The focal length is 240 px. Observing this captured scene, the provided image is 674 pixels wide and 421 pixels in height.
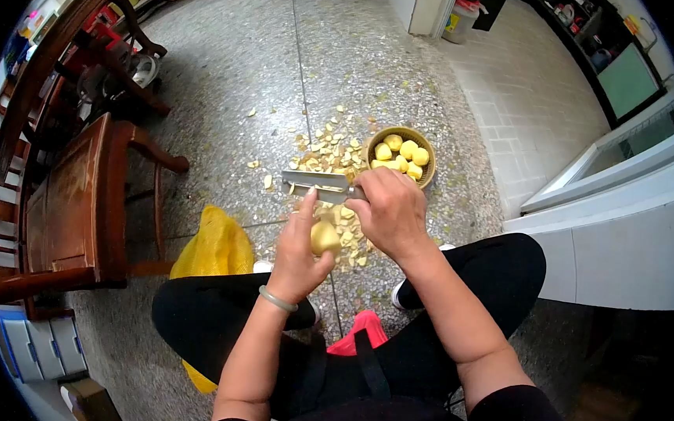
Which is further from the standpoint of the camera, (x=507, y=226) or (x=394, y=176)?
(x=507, y=226)

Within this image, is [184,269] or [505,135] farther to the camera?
[505,135]

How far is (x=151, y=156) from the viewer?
0.601 meters

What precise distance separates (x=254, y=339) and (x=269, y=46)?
107.6cm

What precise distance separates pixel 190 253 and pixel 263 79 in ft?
2.273

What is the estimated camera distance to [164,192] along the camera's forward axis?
2.467 feet

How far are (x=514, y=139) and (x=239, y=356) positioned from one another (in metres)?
1.148

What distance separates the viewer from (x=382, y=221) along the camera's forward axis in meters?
0.259

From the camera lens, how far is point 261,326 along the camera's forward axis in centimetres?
27.5

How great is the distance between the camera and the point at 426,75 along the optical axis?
0.800m

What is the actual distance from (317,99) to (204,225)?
565 millimetres

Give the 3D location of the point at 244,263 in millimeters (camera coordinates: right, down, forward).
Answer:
(-266, 155, 649)

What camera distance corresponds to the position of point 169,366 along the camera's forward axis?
2.156 feet

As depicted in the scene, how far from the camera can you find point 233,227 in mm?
687

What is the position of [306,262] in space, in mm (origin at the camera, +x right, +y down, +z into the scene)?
(-39, 67, 300)

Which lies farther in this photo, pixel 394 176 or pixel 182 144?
pixel 182 144

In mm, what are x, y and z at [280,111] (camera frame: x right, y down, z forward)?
(-199, -349, 784)

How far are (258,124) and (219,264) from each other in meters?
0.494

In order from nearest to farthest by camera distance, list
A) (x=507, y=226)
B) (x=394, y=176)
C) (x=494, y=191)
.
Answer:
(x=394, y=176), (x=507, y=226), (x=494, y=191)

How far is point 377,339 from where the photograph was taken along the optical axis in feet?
1.758

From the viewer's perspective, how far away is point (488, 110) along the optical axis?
0.818 m

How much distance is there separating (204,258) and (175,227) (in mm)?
276

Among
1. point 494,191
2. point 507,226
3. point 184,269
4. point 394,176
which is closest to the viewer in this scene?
point 394,176
